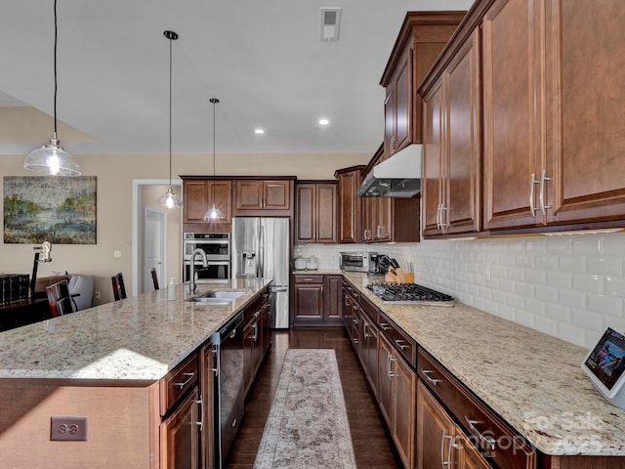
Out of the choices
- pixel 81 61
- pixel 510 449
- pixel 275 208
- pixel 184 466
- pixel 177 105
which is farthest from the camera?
pixel 275 208

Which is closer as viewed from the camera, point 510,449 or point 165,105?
point 510,449

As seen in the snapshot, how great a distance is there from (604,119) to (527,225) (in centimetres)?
40

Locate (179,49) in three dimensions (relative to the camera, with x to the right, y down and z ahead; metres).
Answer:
(-1.13, -1.56, 2.74)

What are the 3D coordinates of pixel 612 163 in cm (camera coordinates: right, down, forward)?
(75, -18, 81)

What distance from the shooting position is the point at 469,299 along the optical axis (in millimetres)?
2256

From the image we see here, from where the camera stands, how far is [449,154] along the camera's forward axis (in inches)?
69.8

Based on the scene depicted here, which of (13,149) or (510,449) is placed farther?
(13,149)

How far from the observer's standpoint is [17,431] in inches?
45.3

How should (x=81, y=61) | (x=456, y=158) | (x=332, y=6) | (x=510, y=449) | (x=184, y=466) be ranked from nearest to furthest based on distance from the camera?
(x=510, y=449)
(x=184, y=466)
(x=456, y=158)
(x=332, y=6)
(x=81, y=61)

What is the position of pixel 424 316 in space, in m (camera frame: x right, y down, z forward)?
(0.67, 0.49, 1.95)

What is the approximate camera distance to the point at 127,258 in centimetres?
587

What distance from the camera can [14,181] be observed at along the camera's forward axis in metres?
5.85

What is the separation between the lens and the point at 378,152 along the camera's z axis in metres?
3.79

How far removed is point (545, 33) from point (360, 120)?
3.41m

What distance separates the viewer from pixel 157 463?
1140mm

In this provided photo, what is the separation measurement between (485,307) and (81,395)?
210 cm

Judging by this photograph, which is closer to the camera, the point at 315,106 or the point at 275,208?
the point at 315,106

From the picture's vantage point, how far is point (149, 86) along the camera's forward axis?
3416 mm

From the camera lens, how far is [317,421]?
2.45m

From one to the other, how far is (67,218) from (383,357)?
6.15 m

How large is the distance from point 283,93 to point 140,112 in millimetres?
1969

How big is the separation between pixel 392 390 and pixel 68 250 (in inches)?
245
